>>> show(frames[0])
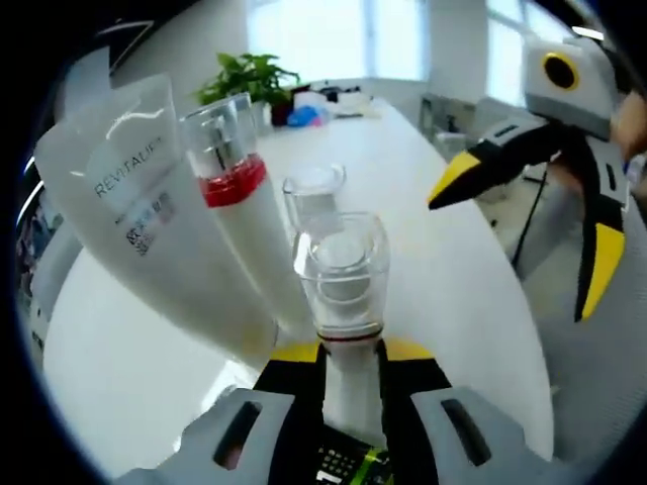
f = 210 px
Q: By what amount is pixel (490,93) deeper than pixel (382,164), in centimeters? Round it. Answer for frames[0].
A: About 101 centimeters.
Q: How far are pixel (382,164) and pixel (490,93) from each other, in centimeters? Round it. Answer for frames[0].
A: About 231 centimeters.
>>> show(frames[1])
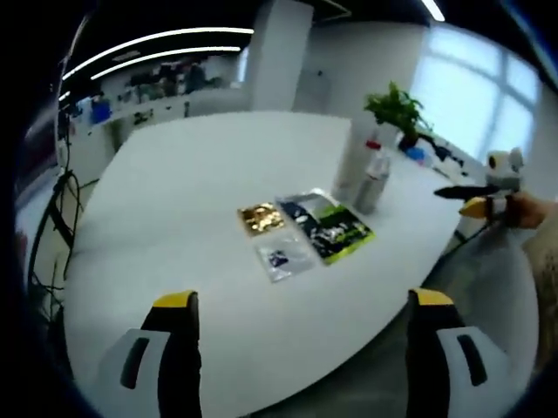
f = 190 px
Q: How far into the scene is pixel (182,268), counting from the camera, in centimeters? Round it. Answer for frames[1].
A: About 20 centimeters.
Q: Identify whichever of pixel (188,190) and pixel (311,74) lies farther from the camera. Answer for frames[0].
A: Pixel (311,74).
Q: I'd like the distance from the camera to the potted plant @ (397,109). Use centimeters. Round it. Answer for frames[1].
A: About 80 centimeters.
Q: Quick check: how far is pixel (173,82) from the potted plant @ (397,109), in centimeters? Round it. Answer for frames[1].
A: About 404 centimeters.
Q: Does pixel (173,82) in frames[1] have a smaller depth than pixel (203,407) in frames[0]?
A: No.
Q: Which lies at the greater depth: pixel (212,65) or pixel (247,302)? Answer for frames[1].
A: Pixel (212,65).
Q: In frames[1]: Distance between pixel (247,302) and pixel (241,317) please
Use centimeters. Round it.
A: About 2 centimeters.
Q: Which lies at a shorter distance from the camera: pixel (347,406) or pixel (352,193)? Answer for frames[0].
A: Pixel (347,406).
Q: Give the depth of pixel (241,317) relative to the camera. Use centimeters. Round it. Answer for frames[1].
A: About 17 centimeters.
